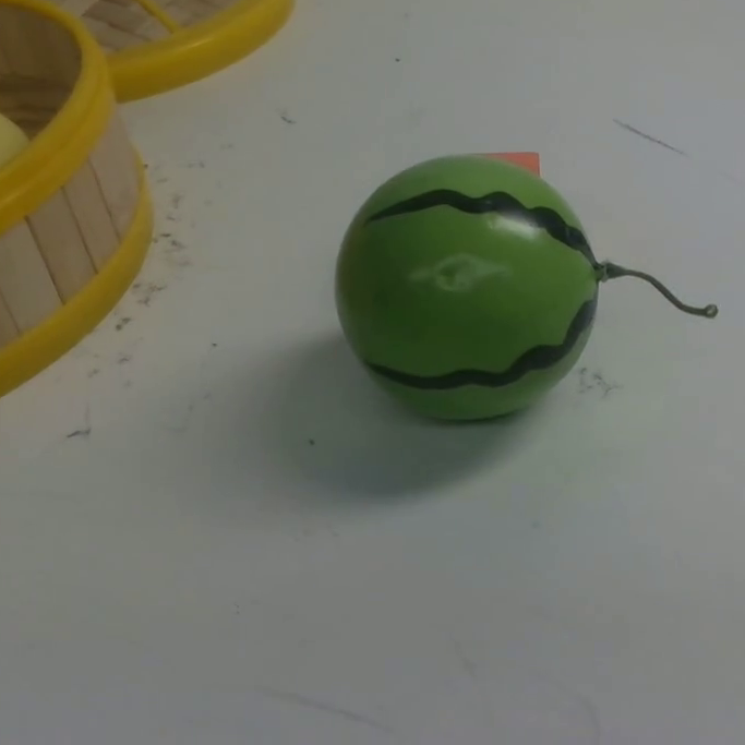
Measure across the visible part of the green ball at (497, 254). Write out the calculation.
True span ≈ 7.0 cm
Endpoints: (450, 156), (560, 381)
Apparent span = √((560 − 450)² + (381 − 156)²) = 250 px
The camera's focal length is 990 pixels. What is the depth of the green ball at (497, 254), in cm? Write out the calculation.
Depth = focal length × true span ÷ apparent span = 990 × 7.0 ÷ 250 = 27.7 cm
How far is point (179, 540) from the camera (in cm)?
27.8
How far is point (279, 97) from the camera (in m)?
0.476
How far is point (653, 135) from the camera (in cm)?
42.2
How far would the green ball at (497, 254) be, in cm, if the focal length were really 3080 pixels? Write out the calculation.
Depth = focal length × true span ÷ apparent span = 3080 × 7.0 ÷ 250 = 86.2 cm
